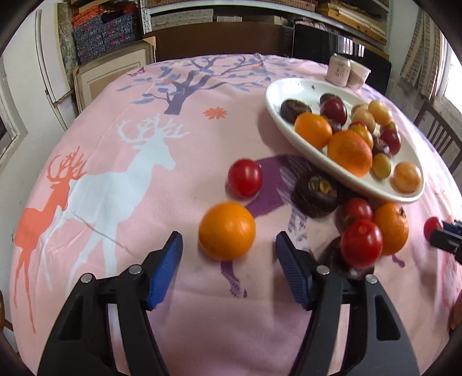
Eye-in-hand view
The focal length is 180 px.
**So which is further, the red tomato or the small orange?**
The red tomato is the farther one.

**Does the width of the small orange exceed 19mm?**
Yes.

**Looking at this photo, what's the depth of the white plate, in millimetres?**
It's about 234mm away.

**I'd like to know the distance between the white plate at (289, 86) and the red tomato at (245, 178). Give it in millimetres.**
Just about 202mm.

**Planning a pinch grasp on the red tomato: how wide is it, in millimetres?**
Best guess: 28mm.

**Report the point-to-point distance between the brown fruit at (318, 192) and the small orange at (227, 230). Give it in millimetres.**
Straight line: 80mm.

